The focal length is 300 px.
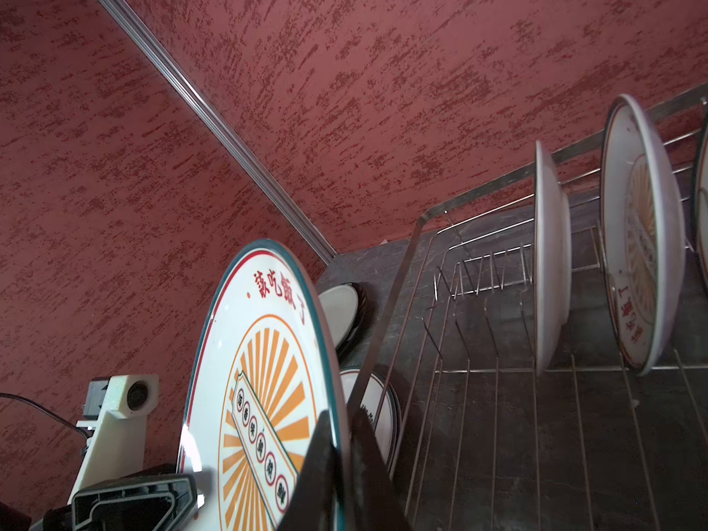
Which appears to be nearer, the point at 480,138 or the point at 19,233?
the point at 480,138

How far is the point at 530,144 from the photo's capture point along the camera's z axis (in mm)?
443

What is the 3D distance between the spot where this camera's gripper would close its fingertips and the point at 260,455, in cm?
8.2

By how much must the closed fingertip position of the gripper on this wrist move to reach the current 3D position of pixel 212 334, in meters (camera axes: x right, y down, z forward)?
(-0.095, -0.002, 0.115)

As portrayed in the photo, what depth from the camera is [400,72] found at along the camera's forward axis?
0.455 m

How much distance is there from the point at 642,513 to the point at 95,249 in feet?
2.707

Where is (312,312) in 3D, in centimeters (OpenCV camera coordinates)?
(-1.4, 1.4, 9.8)

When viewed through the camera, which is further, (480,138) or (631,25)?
(480,138)

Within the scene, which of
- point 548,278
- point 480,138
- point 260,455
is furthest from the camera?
point 480,138

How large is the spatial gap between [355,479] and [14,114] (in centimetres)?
84.9

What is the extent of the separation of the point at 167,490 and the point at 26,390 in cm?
56.7

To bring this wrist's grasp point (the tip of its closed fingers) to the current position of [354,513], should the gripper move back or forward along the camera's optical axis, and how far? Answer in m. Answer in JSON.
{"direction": "back", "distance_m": 0.034}

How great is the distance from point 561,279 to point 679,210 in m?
0.066

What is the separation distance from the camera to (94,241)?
1.907ft

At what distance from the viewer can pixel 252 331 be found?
6.93 inches

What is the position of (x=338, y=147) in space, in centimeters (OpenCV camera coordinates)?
(-3.5, -23.4, 62.5)

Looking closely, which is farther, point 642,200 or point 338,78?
point 338,78

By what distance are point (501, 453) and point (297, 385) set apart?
0.764 ft

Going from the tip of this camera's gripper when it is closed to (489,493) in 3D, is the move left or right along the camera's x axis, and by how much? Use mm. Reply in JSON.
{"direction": "right", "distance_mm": 119}

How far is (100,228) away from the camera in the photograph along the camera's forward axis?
590 millimetres

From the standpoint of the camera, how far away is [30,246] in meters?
0.522

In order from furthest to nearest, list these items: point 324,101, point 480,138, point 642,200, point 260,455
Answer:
point 324,101
point 480,138
point 642,200
point 260,455

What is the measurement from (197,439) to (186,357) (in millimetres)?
542

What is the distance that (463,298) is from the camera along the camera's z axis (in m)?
0.435

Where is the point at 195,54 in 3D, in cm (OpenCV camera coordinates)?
(-35.5, -44.2, 63.6)

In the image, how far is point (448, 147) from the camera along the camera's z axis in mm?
507

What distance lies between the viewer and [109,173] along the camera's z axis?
609mm
